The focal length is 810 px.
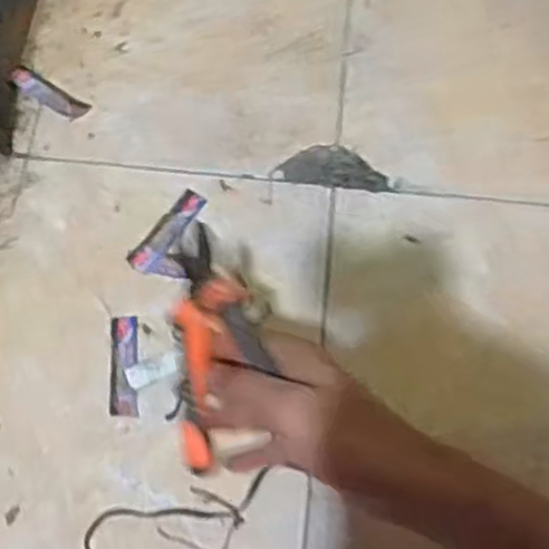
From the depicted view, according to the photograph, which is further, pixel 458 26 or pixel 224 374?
pixel 458 26

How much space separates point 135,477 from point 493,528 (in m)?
0.364

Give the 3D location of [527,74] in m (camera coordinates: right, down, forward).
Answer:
(0.273, -0.217, 0.873)

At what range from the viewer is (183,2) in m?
0.914

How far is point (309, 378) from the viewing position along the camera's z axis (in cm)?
42.4

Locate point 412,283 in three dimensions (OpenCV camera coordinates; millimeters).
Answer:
(129, 9, 757)

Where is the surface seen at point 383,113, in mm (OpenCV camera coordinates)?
(115, -170, 849)

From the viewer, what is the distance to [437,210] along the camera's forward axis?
2.639ft

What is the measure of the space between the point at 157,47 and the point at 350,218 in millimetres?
297

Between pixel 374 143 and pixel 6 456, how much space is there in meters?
0.470

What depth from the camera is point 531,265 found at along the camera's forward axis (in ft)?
2.593

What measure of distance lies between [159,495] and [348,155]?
1.268 ft

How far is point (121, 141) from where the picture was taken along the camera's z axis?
2.742ft

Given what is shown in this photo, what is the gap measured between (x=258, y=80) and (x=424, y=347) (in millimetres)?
346

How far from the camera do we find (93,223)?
0.784 metres

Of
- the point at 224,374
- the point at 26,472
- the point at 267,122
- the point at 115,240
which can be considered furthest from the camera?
the point at 267,122

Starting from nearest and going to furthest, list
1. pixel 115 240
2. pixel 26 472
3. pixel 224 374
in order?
pixel 224 374
pixel 26 472
pixel 115 240

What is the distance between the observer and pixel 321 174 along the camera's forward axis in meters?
0.820

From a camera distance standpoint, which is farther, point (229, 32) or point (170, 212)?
point (229, 32)

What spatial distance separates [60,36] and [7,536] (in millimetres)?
525

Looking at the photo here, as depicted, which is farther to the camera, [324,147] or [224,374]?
[324,147]

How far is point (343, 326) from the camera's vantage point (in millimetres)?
742

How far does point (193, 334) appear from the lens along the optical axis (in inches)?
19.12
